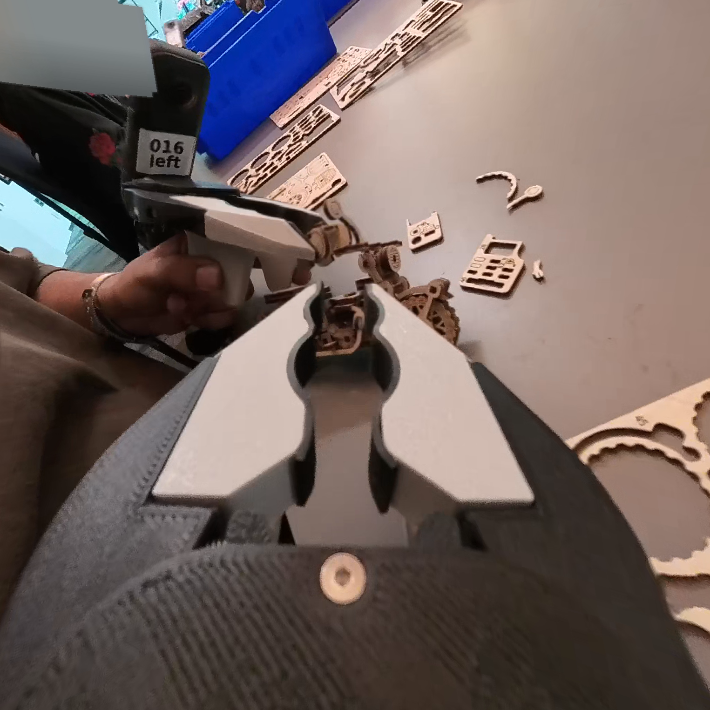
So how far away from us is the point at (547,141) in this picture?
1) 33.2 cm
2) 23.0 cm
2
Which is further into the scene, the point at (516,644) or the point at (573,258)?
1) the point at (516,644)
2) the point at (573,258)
2
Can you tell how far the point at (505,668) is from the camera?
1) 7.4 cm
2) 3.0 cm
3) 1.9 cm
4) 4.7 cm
4
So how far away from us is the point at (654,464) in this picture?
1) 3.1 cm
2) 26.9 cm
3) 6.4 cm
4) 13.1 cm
4
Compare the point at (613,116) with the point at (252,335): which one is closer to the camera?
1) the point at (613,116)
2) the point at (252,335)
2
